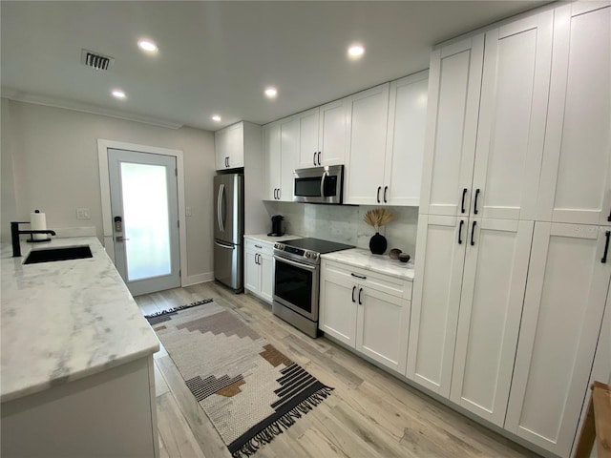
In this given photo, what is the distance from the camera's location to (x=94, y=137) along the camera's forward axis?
3145 millimetres

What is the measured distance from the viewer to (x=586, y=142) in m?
1.25

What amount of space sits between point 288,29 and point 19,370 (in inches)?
78.5

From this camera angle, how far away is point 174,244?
3.89 m

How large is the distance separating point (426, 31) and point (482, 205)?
1.15 m

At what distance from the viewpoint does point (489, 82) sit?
150 cm

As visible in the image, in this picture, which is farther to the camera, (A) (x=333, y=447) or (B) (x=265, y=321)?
(B) (x=265, y=321)

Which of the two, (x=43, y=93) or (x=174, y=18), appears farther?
(x=43, y=93)

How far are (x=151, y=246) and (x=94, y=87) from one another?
206 cm

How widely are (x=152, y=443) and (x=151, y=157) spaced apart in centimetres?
359

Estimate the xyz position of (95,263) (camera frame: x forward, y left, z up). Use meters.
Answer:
(1.84, 1.53, -0.25)

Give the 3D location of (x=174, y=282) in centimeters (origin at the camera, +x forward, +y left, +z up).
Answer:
(395, 205, -84)

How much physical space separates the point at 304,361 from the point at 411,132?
2233mm

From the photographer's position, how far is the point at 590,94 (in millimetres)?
1229

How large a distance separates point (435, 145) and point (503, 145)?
378 mm

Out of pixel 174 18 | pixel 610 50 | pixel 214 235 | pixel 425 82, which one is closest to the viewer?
pixel 610 50

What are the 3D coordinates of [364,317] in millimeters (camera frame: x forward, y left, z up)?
(2229, -518, -779)

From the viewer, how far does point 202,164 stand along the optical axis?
13.3ft

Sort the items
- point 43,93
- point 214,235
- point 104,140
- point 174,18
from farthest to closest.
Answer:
point 214,235
point 104,140
point 43,93
point 174,18

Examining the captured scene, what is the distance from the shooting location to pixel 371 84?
2.31m

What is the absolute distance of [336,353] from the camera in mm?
2443

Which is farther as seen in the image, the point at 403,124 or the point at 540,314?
the point at 403,124

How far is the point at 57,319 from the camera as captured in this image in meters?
1.01
